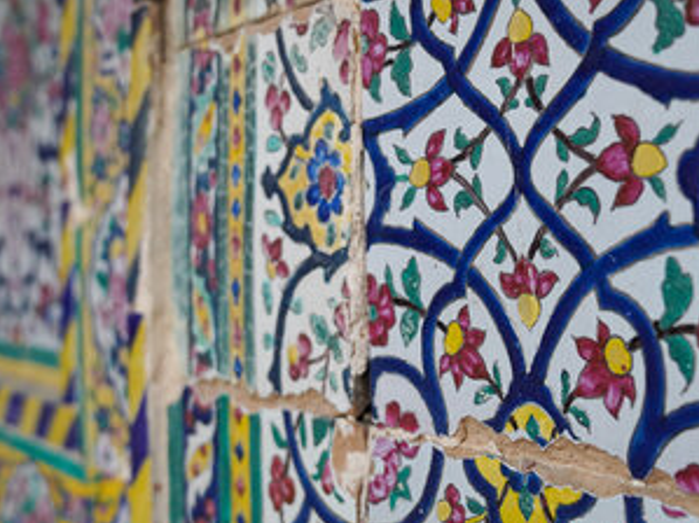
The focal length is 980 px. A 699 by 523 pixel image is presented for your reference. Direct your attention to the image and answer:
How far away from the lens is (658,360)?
1.16 ft

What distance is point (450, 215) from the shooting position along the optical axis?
0.45 meters

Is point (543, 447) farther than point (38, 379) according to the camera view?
No

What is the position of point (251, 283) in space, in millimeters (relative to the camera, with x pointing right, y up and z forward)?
(-57, -14, 603)

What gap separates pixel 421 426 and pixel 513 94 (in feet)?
0.54

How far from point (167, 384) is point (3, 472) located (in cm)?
42

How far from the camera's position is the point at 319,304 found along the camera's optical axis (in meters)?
0.54

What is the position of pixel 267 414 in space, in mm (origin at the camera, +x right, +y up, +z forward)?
(-47, -91, 589)

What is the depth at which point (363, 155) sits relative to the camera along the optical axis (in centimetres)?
51

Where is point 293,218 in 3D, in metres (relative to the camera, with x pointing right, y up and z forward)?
(-0.03, 0.02, 0.56)

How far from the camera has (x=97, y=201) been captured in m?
0.80

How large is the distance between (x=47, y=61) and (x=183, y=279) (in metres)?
0.35

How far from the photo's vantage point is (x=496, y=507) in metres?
0.43

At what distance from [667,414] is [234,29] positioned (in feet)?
1.24

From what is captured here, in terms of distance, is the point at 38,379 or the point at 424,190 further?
the point at 38,379

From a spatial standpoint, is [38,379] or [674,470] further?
[38,379]

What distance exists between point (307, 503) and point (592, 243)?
256 mm

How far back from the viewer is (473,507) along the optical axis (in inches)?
17.3

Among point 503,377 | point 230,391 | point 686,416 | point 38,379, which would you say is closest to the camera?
point 686,416

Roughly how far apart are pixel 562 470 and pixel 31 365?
711mm

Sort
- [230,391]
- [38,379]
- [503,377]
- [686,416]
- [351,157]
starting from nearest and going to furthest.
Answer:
1. [686,416]
2. [503,377]
3. [351,157]
4. [230,391]
5. [38,379]

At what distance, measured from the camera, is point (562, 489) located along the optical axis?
0.39 metres

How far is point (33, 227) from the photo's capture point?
0.97 meters
